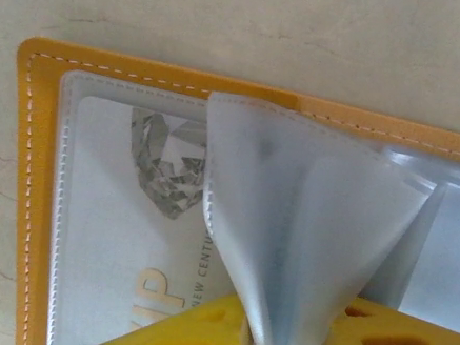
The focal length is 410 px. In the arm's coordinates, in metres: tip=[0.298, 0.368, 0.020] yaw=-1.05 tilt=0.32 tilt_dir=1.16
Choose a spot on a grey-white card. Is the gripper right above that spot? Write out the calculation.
Grey-white card: pixel (125, 210)
Going straight down, the gripper lands at: (284, 315)
Offset right in the picture ~ -0.035 m
Offset up in the picture ~ 0.024 m
Picture right, in the arm's axes = (cos(yaw), sin(yaw)) = (cos(-1.05), sin(-1.05)) = (0.498, -0.867)
Picture up, in the arm's axes = (-sin(yaw), cos(yaw)) = (0.867, 0.498)
Move = offset right * picture right + offset up * picture up = -0.035 * (0.498, -0.867) + 0.024 * (0.867, 0.498) = (0.003, 0.042) m
Goal = tip + move = (0.298, 0.368) + (0.003, 0.042) = (0.301, 0.410) m
Length of the move = sqrt(0.003**2 + 0.042**2) = 0.042 m
Lined up (within 0.02 m)? 0.042 >= 0.02, so no
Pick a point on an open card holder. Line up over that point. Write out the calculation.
Open card holder: pixel (35, 221)
Going straight down, the gripper lands at: (284, 315)
Offset right in the picture ~ -0.063 m
Offset up in the picture ~ 0.017 m
Picture right, in the arm's axes = (cos(yaw), sin(yaw)) = (cos(-1.05), sin(-1.05)) = (0.498, -0.867)
Picture up, in the arm's axes = (-sin(yaw), cos(yaw)) = (0.867, 0.498)
Move = offset right * picture right + offset up * picture up = -0.063 * (0.498, -0.867) + 0.017 * (0.867, 0.498) = (-0.017, 0.063) m
Goal = tip + move = (0.298, 0.368) + (-0.017, 0.063) = (0.281, 0.431) m
Length of the move = sqrt((-0.017)**2 + 0.063**2) = 0.065 m
Already lined up (within 0.02 m)? 0.065 >= 0.02, so no
